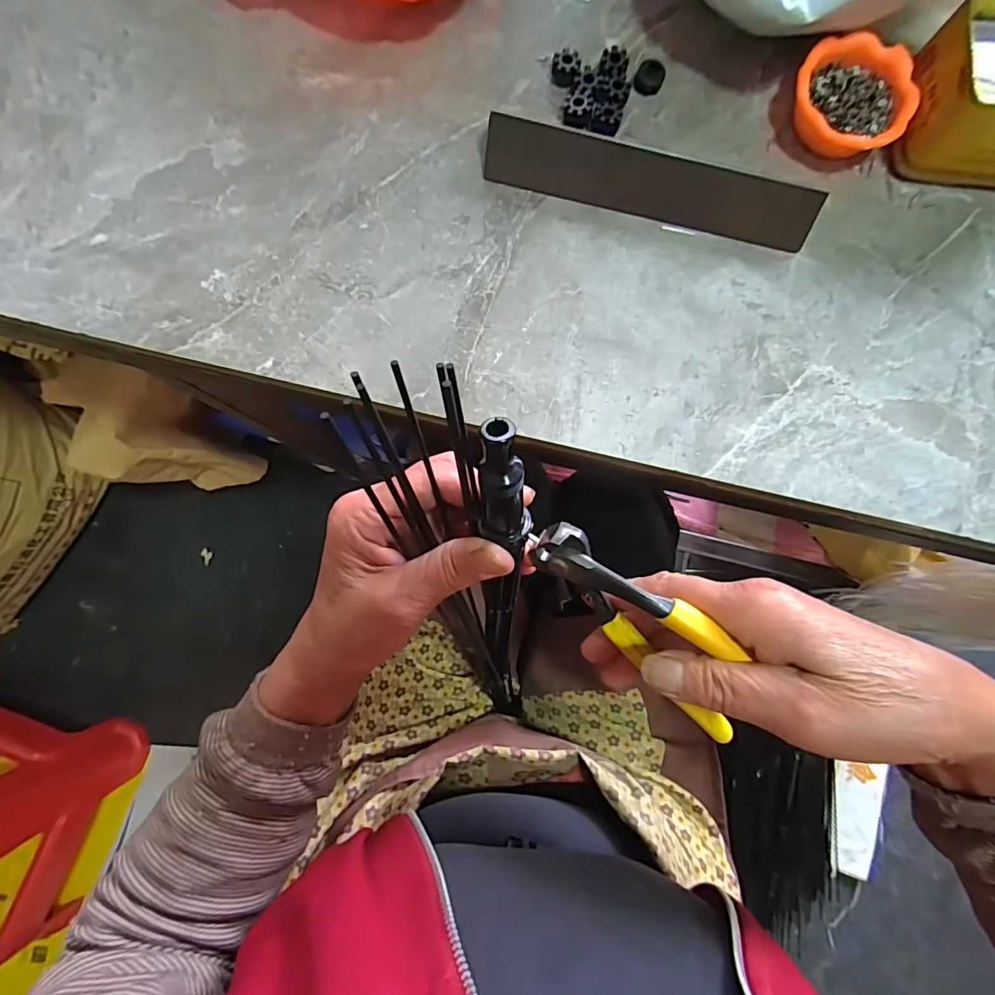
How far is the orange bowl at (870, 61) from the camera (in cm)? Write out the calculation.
Endpoints: (855, 31), (854, 156)
Physical span ≈ 8.3 cm
Apparent span = √((855 - 854)² + (156 - 31)²) = 125 px
Focal length ≈ 500 px
Distance = focal length × physical span / apparent span = 500 × 8.3 / 125 = 33.2 cm
